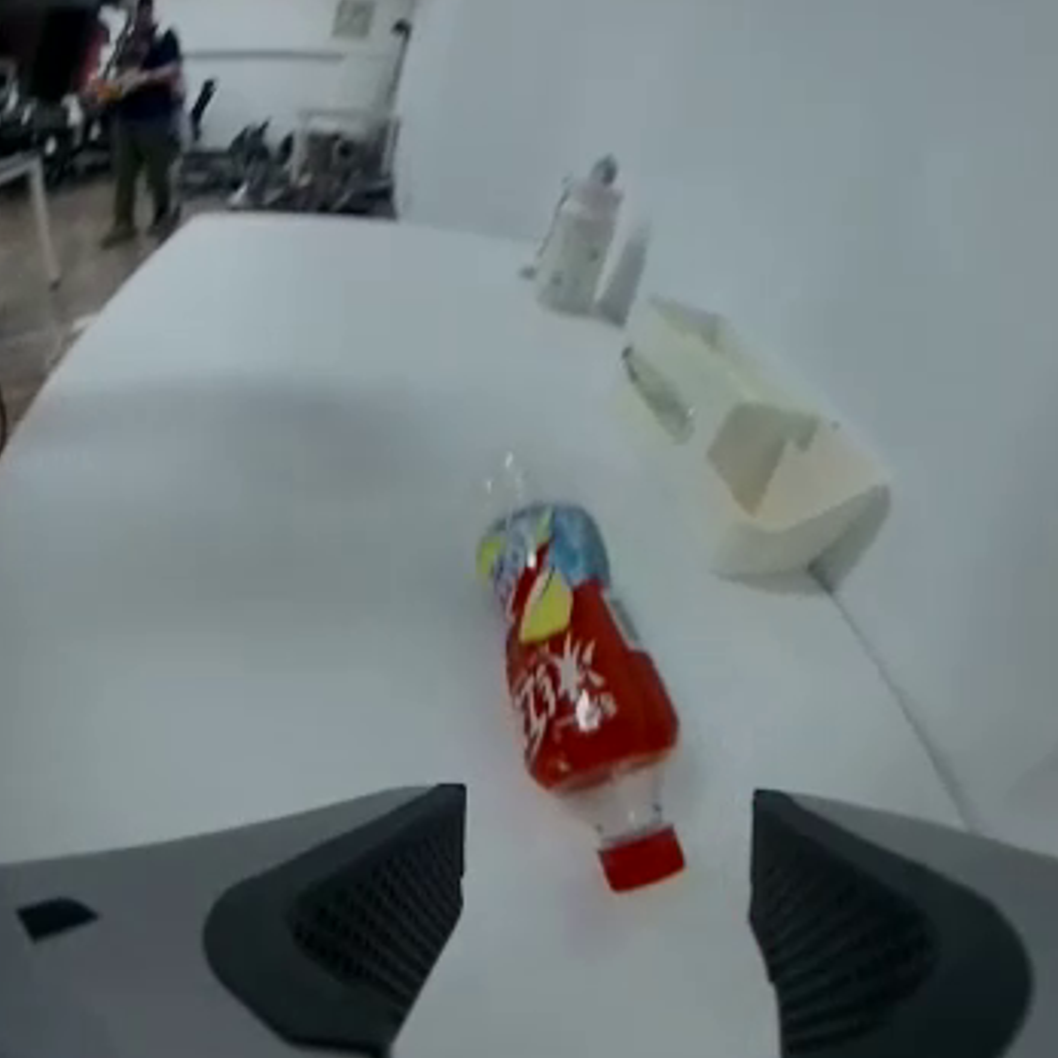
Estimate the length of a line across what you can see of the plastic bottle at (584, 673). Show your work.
Physical span ≈ 17.2 cm
Endpoints: (541, 500), (637, 884)
Apparent span = √((637 − 541)² + (884 − 500)²) = 396 px
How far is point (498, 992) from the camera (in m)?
0.130
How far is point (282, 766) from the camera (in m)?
0.153
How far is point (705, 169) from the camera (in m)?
0.421
